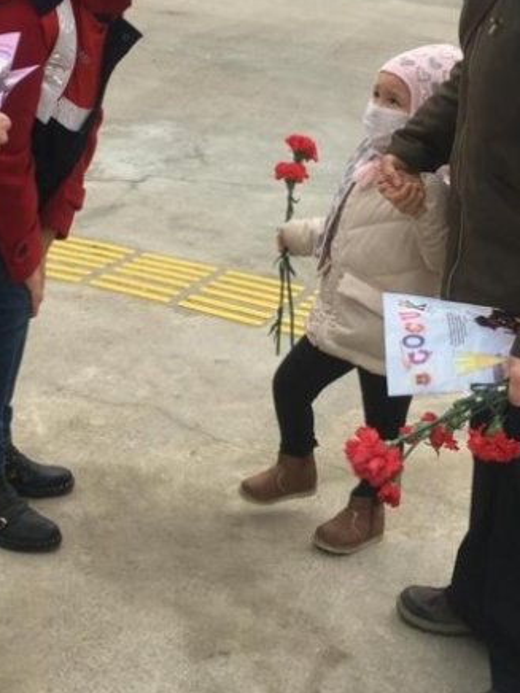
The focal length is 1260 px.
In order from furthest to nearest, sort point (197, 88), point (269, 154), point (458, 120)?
point (197, 88) > point (269, 154) > point (458, 120)

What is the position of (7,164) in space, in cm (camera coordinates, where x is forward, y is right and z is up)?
(248, -51, 37)

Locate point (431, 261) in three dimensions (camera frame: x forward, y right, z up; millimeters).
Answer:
(2756, 374, 187)

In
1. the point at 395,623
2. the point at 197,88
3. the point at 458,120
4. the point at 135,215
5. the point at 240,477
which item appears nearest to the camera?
the point at 458,120

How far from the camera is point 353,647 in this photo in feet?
9.06

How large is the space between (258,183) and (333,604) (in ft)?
10.7

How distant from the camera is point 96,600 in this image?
284cm

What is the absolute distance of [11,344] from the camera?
2885 mm

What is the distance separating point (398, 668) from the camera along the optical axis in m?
2.71

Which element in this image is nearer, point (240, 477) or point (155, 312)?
point (240, 477)

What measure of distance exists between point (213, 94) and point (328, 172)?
164 centimetres

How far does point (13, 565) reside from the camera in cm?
295

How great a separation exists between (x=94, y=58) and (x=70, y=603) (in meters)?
1.20

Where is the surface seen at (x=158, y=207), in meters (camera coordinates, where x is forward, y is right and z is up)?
(5.44, -0.44, 0.61)

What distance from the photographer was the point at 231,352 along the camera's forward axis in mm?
4054

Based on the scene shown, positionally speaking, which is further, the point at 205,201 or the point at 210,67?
the point at 210,67

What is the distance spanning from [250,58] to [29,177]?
602cm

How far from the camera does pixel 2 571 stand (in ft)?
9.57

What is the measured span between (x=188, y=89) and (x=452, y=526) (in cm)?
481

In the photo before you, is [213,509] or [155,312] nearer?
[213,509]

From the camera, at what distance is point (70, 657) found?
2.65 m

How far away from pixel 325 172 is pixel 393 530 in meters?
3.14

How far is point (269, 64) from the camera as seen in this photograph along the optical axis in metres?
8.20
